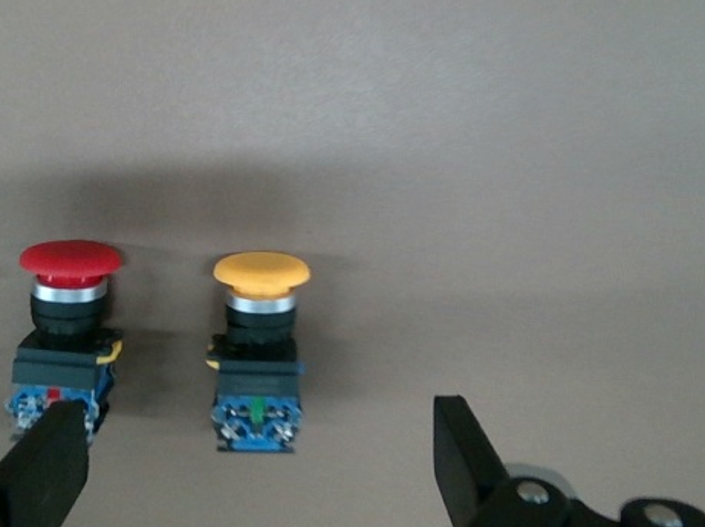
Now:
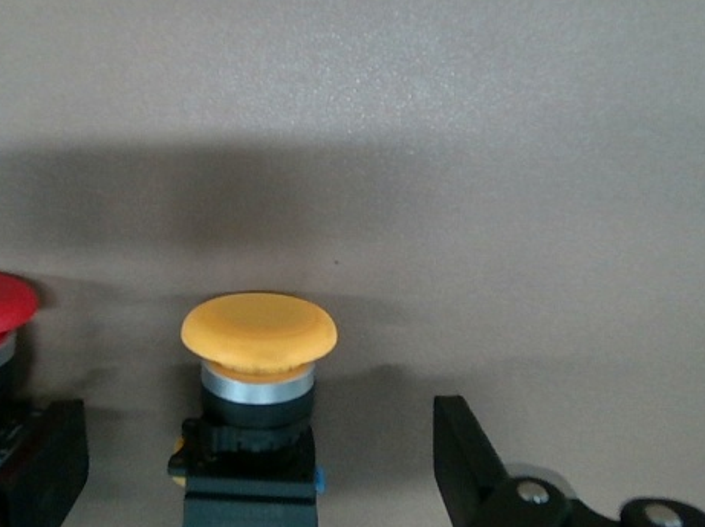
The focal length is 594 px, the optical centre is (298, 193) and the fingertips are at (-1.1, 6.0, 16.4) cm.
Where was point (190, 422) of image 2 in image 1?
[218, 336]
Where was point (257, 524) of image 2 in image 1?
[262, 389]
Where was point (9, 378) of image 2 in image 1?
[103, 307]
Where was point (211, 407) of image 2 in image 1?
[232, 316]
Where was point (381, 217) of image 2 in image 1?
[339, 204]
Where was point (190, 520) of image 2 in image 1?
[221, 387]
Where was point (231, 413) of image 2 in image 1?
[245, 319]
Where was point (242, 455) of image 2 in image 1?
[252, 345]
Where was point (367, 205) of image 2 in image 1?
[329, 196]
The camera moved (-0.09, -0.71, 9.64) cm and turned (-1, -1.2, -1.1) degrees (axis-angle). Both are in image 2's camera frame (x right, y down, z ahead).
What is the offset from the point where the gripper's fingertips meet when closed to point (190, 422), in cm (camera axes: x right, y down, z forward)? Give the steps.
Same point in image 1: (218, 336)
Lens distortion: small
Without the rotation = (218, 336) rotated by (1, 1.2, 1.1) degrees = (228, 323)
Parallax in y = 323 - 422 = -99 px
Pixels from centre = 323 - 193 = 130 px
Depth = (focal length × move down - pixels from centre × move ahead) / parallax = (594 × (-0.71) - 130 × 9.64) / (-99) = (-421.74 - 1253.2) / (-99) = -1674.94 / (-99) = 16.9 cm
Right of the camera = (x - centre x) × depth / focal length = (190 - 298) × 16.9 / 594 = -3.1 cm
Down from the camera = (y - centre y) × depth / focal length = (422 - 193) × 16.9 / 594 = 6.5 cm
Offset = (right, down, depth) - fingertips = (-3.1, 6.5, 16.9) - (-1.1, 6.0, 16.4) = (-2.0, 0.5, 0.5) cm
Between the fingers? maybe
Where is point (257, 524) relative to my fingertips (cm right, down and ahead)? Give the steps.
Same point in image 1: (262, 389)
Lens distortion: small
Without the rotation = (262, 389) rotated by (1, 1.2, 1.1) degrees = (271, 377)
Parallax in y = 377 - 524 = -147 px
Pixels from centre = 377 - 193 = 184 px
Depth = (focal length × move down - pixels from centre × move ahead) / parallax = (594 × (-0.71) - 184 × 9.64) / (-147) = (-421.74 - 1773.76) / (-147) = -2195.5 / (-147) = 14.9 cm
Right of the camera = (x - centre x) × depth / focal length = (257 - 298) × 14.9 / 594 = -1.0 cm
Down from the camera = (y - centre y) × depth / focal length = (524 - 193) × 14.9 / 594 = 8.3 cm
Offset = (right, down, depth) - fingertips = (-1.0, 8.3, 14.9) - (-1.1, 6.0, 16.4) = (0.1, 2.3, -1.5) cm
Between the fingers? no
